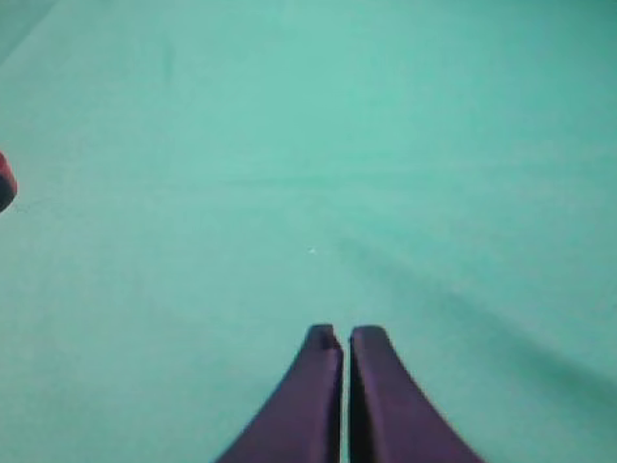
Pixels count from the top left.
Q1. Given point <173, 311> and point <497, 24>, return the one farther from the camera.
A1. point <497, 24>

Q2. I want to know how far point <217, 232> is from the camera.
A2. 0.356 meters

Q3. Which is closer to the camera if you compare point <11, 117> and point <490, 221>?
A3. point <490, 221>

